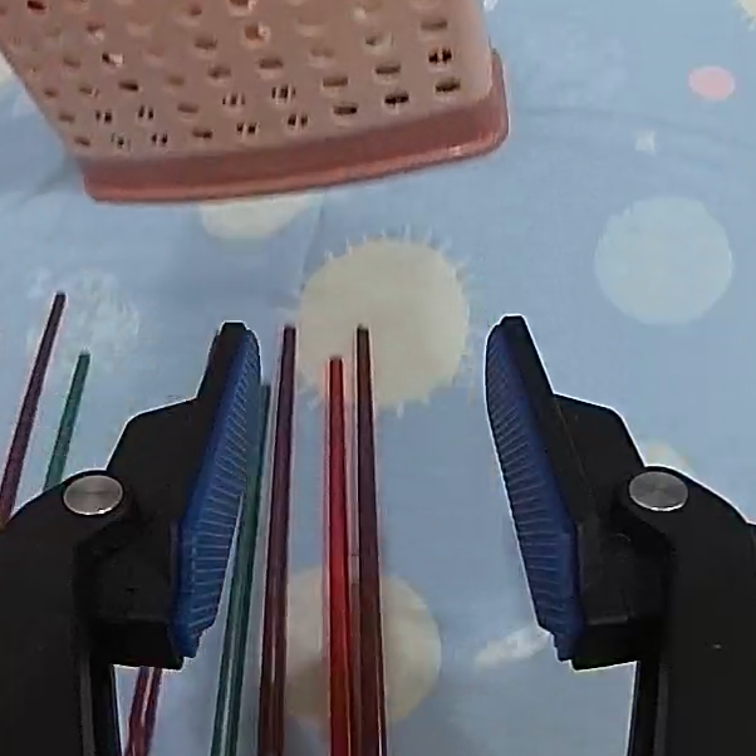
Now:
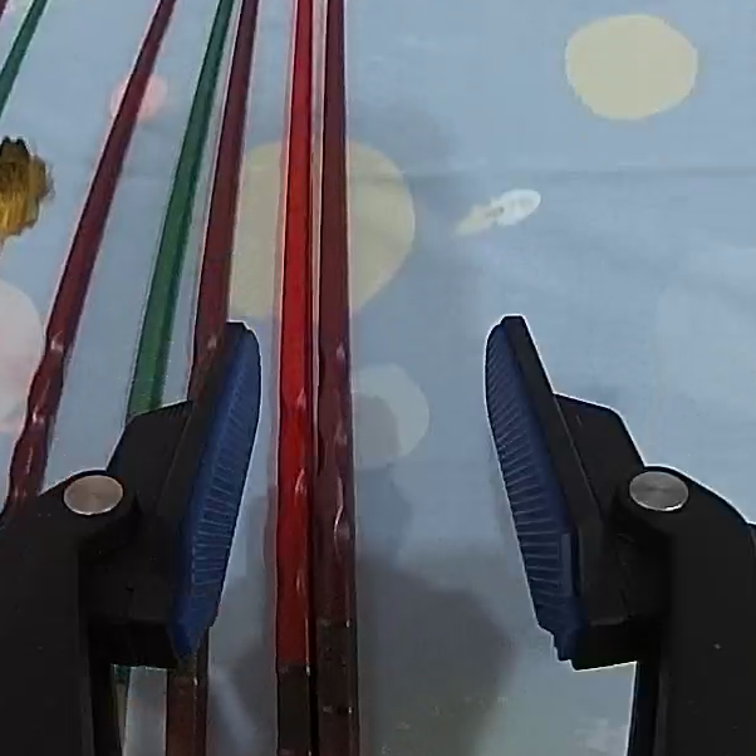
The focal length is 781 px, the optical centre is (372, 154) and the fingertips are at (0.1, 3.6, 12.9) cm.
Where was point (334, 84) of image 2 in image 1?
[367, 513]
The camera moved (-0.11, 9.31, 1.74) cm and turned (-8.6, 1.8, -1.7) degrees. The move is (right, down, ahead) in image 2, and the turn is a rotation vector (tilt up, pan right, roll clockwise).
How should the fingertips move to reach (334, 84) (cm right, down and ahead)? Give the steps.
Same point in image 1: (367, 513)
Lens distortion: too large to triangulate
Depth ≈ 21.0 cm
Right of the camera = (x − centre x) × depth / focal length = (334 − 372) × 21.0 / 781 = -1.0 cm
Down from the camera = (y − centre y) × depth / focal length = (84 − 154) × 21.0 / 781 = -1.9 cm
Offset = (right, down, depth) − fingertips = (-1.0, -1.9, 21.0) − (0.1, 3.6, 12.9) = (-1.1, -5.5, 8.1) cm
If I closed now, would that point be between the fingertips? no
